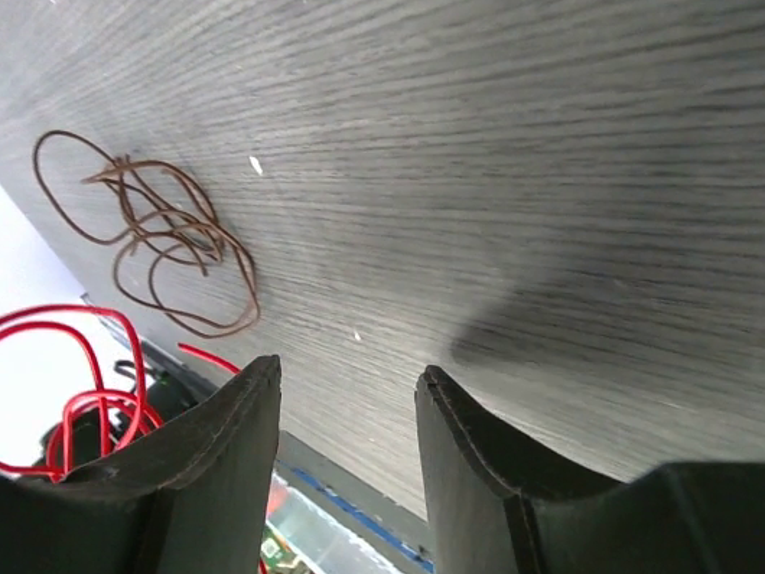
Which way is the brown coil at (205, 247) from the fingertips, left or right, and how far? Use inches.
Left: 2.3 inches.
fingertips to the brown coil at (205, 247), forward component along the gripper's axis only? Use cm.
Approximately 8.3 centimetres.
